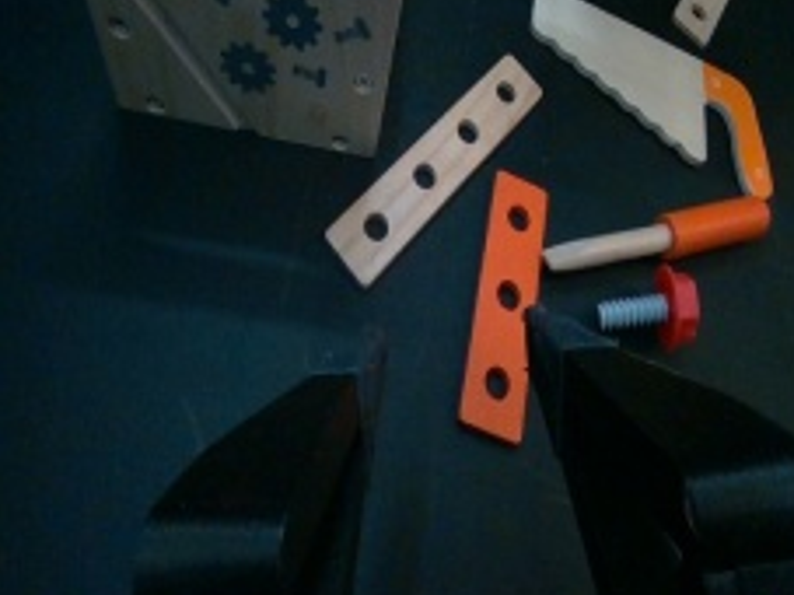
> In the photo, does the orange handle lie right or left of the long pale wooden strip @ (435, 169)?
right
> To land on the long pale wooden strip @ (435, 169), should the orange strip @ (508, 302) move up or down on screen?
up
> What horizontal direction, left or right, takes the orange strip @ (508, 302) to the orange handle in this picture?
right
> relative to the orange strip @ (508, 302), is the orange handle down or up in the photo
up
